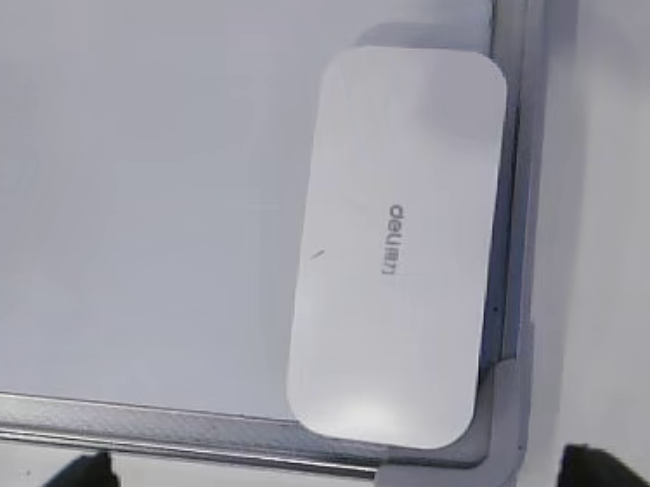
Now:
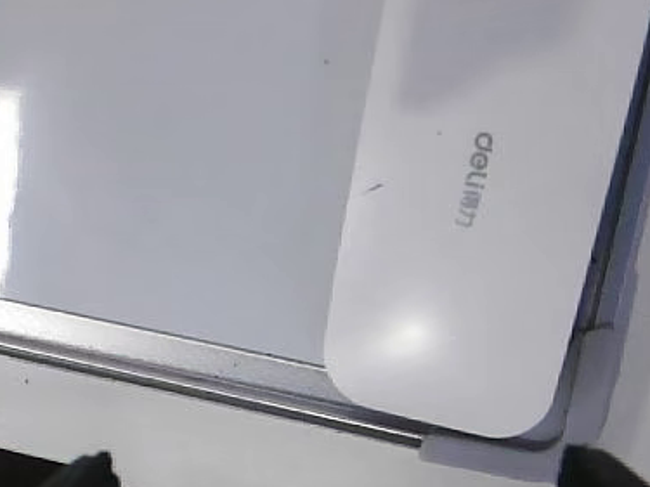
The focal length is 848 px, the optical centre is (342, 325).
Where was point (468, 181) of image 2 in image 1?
[388, 241]
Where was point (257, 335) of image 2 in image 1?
[229, 401]
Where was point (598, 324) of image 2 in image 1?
[505, 357]
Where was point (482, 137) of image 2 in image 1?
[395, 208]
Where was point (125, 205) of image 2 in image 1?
[114, 304]
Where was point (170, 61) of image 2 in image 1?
[150, 189]
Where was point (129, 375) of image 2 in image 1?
[119, 447]
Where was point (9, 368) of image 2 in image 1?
[9, 461]
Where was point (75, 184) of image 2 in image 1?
[72, 291]
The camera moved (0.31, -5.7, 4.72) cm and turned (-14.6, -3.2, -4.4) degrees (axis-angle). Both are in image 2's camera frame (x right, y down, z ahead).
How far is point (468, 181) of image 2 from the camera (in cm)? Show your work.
In image 1: (388, 241)
Lens distortion: small
With the camera's turn undone = (388, 241) rotated by (14.6, 3.2, 4.4) degrees = (456, 17)
Parallax in y = 17 − 181 = -164 px
Pixels from centre = 17 − 325 = -308 px
Depth = (focal length × move down − pixels from centre × move ahead) ÷ parallax = (848 × (-5.7) − (-308) × 4.72) ÷ (-164) = (-4833.6 − (-1453.76)) ÷ (-164) = -3379.84 ÷ (-164) = 20.6 cm
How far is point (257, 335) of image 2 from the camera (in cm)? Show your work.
In image 1: (229, 401)
Lens distortion: small
With the camera's turn undone = (229, 401) rotated by (14.6, 3.2, 4.4) degrees = (279, 177)
Parallax in y = 177 − 335 = -158 px
Pixels from centre = 177 − 325 = -148 px
Depth = (focal length × move down − pixels from centre × move ahead) ÷ parallax = (848 × (-5.7) − (-148) × 4.72) ÷ (-158) = (-4833.6 − (-698.56)) ÷ (-158) = -4135.04 ÷ (-158) = 26.2 cm
